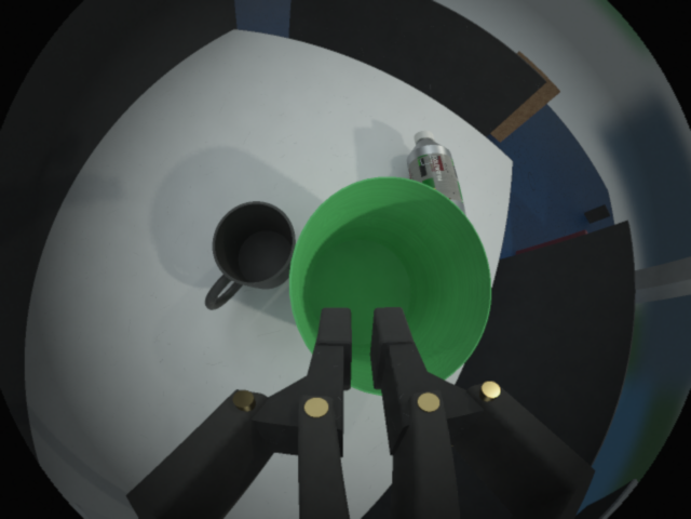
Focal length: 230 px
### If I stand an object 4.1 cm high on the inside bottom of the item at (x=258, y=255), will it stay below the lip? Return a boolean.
true

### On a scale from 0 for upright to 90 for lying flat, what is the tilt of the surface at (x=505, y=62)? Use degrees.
0

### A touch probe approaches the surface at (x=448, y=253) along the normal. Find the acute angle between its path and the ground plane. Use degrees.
6

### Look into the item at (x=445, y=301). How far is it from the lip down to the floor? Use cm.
12.1

